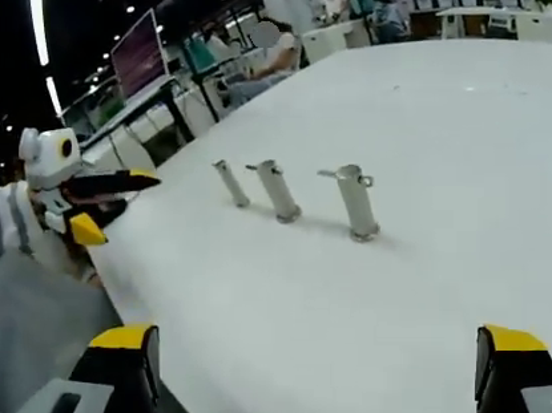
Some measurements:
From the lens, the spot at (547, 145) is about 0.202 m away.
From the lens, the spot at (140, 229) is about 0.428 m away.
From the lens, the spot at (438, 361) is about 0.126 m away.
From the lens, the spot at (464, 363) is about 0.117 m away.
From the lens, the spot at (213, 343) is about 0.205 m away.
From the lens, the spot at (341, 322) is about 0.178 m away.
